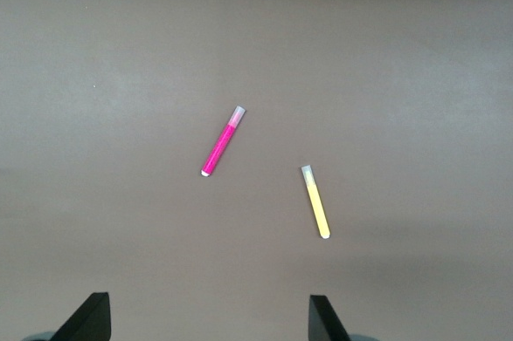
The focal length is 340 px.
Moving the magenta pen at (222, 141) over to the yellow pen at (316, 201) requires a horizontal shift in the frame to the right.
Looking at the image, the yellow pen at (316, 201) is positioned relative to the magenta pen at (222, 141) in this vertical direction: down.
